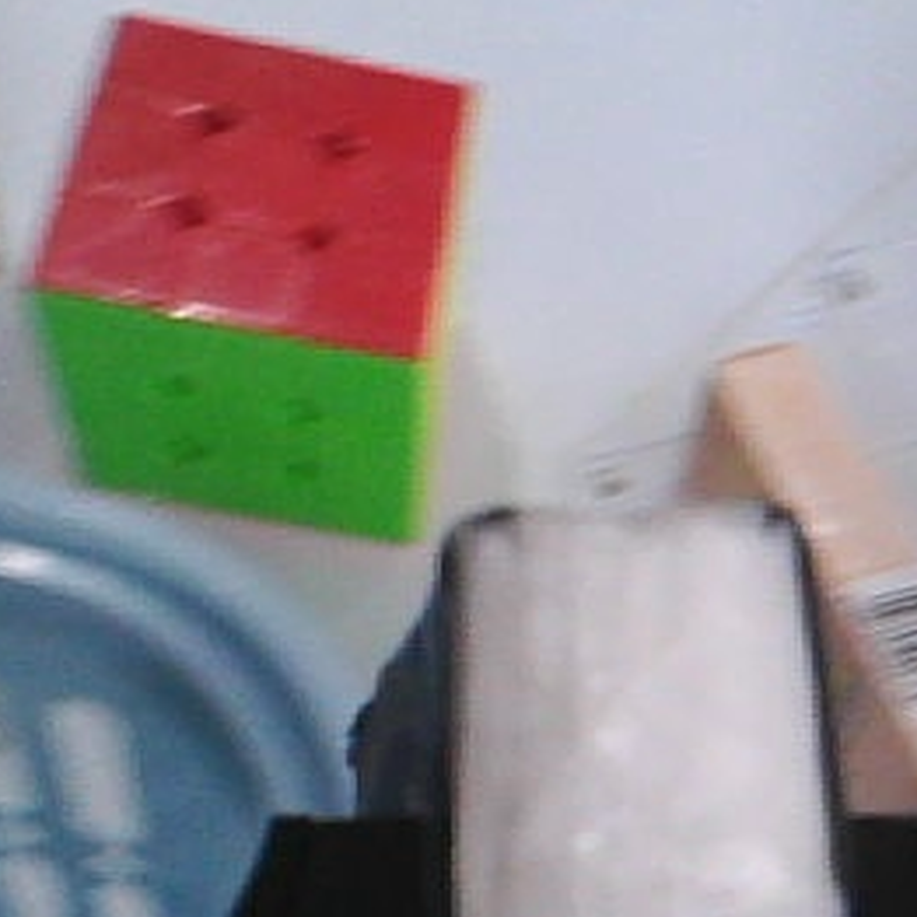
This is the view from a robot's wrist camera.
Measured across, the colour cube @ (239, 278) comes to 3.4in.
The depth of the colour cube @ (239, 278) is 14.9in.
